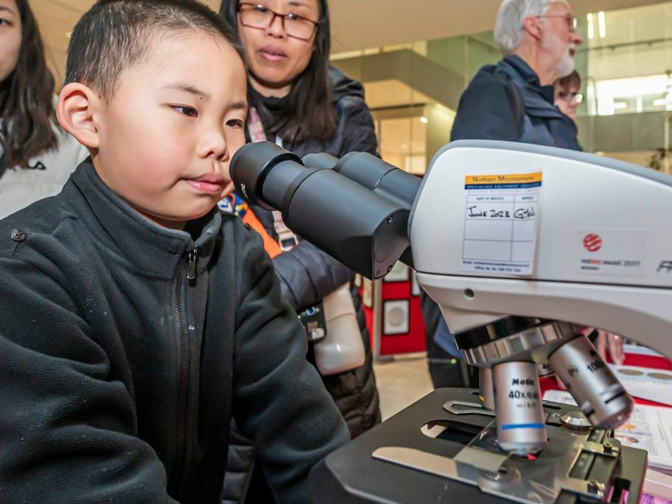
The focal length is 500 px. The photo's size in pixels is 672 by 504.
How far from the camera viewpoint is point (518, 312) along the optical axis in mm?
310

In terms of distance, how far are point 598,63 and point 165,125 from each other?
3944 millimetres

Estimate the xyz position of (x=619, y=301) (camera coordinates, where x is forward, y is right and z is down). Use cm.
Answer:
(27, 17, 3)

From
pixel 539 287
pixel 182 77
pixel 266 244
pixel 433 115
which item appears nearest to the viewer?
pixel 539 287

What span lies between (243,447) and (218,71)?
59 cm

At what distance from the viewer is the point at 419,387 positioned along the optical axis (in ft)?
11.0

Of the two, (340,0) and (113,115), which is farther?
(340,0)

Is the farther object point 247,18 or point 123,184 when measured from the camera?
point 247,18

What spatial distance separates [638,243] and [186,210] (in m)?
0.44

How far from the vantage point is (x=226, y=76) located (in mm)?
554

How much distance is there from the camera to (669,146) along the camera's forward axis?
242 centimetres

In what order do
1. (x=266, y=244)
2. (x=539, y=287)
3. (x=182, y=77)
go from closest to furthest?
(x=539, y=287), (x=182, y=77), (x=266, y=244)

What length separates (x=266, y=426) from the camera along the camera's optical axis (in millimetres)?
635

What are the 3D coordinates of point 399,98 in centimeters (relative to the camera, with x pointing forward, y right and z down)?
(529, 71, -162)

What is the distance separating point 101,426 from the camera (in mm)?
479

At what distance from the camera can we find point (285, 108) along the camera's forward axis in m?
1.11

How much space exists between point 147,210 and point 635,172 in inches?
19.0

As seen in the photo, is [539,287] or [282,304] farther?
[282,304]

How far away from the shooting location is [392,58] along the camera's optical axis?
4.97 m

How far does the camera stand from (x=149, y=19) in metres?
0.57

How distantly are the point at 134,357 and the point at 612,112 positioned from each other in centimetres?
363

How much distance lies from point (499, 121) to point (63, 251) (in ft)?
3.47

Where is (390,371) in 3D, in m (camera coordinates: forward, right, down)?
(3.85, 0.45, 0.94)
